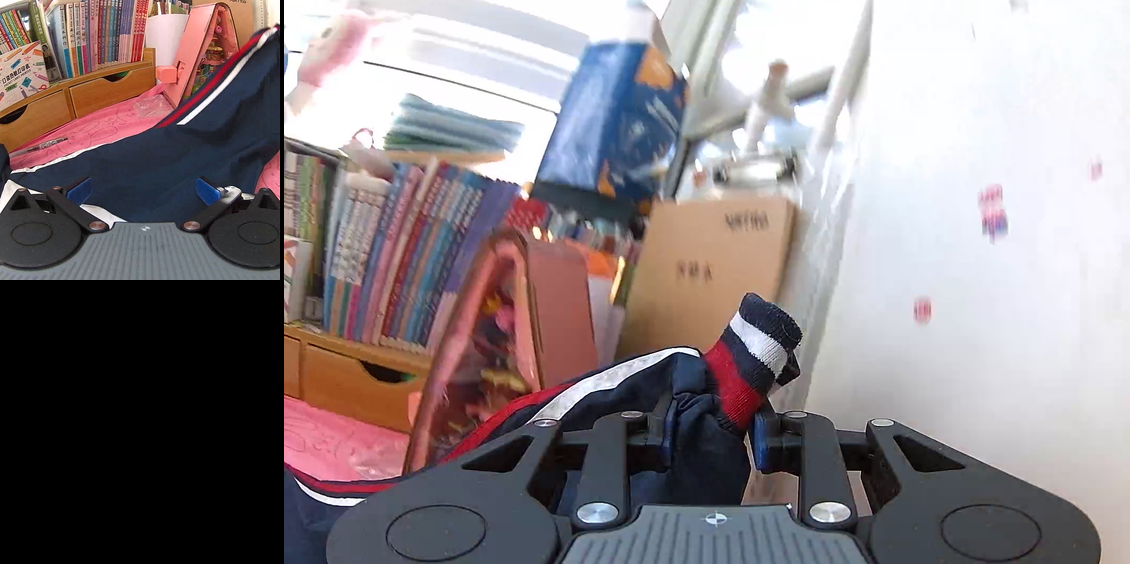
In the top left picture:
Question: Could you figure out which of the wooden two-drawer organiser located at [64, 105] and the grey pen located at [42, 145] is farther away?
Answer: Probably the wooden two-drawer organiser.

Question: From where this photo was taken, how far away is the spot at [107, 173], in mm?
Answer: The camera is 179 millimetres from the spot at [107, 173].

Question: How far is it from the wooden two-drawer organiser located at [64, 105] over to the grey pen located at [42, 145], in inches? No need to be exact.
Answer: The distance is about 4 inches.

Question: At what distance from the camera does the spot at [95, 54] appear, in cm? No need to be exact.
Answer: Its depth is about 32 centimetres.

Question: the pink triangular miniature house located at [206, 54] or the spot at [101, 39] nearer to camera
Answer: The pink triangular miniature house located at [206, 54], I think.

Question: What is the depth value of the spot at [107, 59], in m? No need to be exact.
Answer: Estimated at 0.36 metres.

